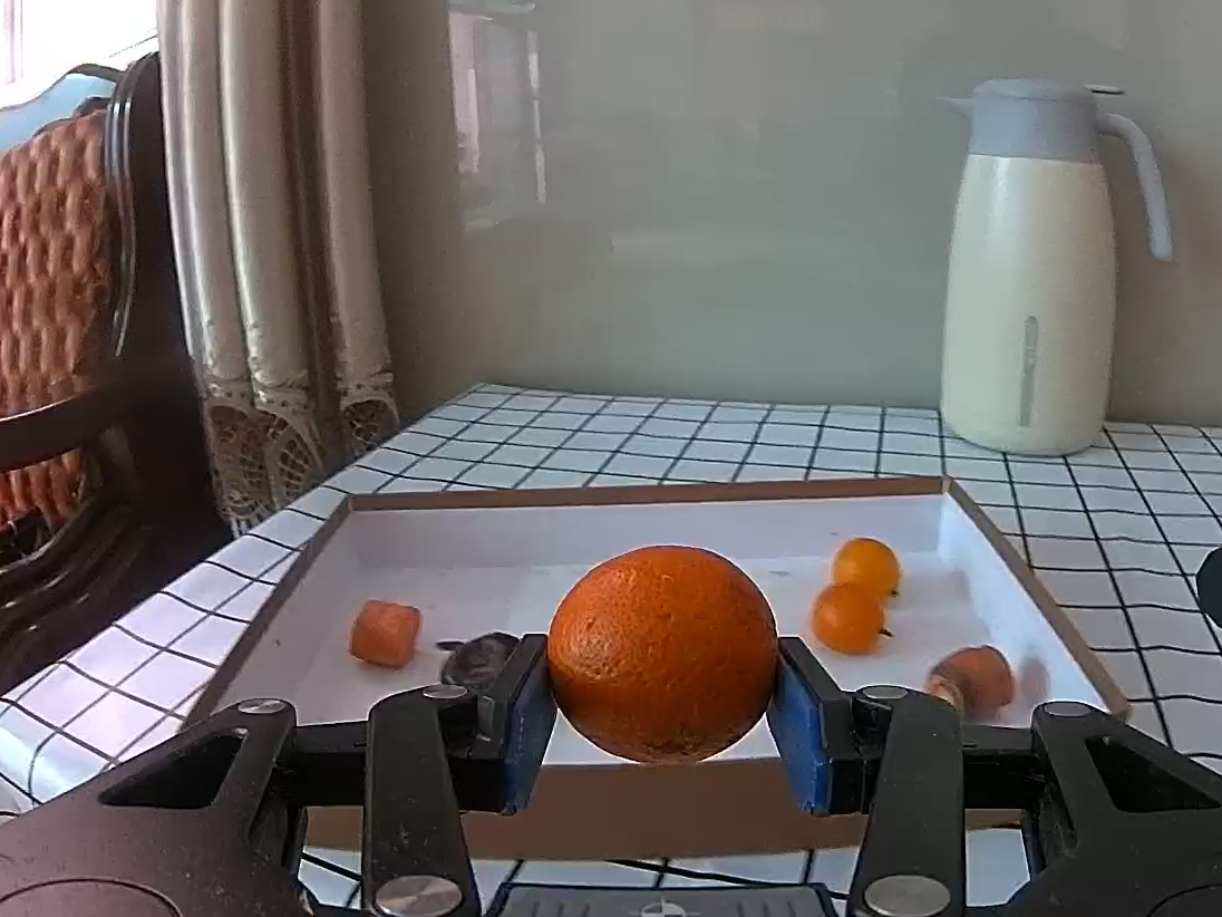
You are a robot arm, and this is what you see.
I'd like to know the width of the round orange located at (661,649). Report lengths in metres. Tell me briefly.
0.037 meters or so.
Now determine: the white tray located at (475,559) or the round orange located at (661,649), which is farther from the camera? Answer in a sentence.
My answer is the white tray.
